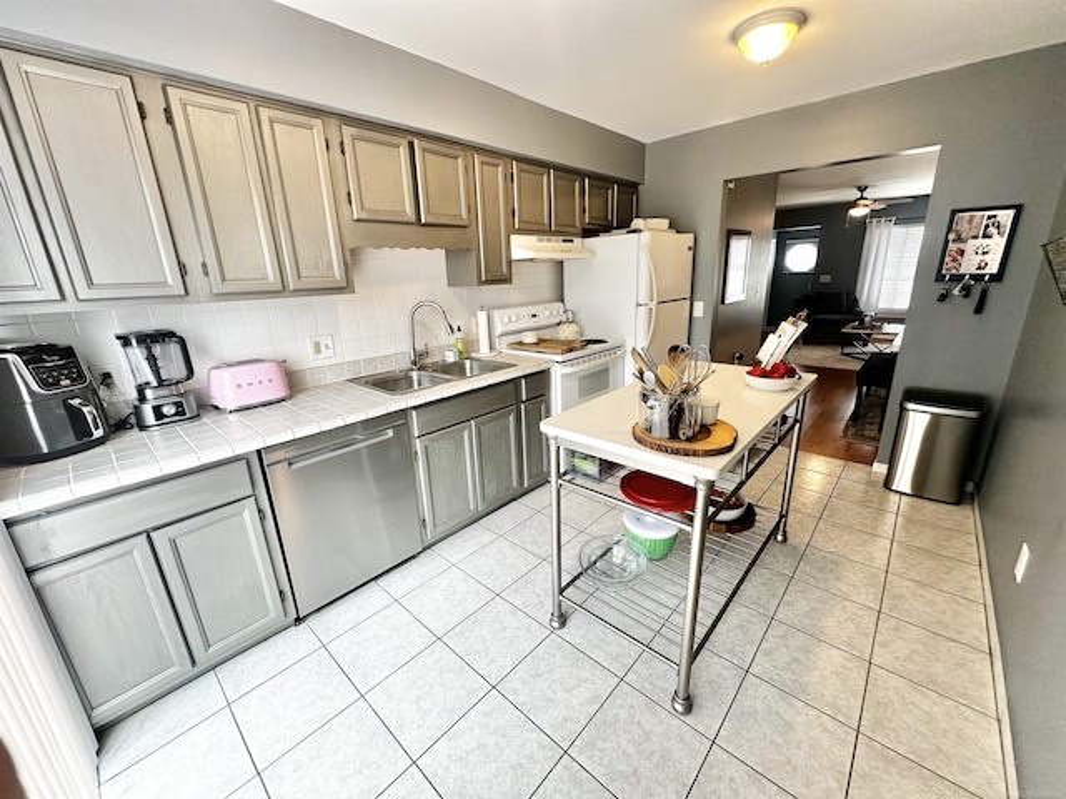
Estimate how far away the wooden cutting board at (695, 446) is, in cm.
132.6
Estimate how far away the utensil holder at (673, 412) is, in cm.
134.4
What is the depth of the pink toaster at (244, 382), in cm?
186.4
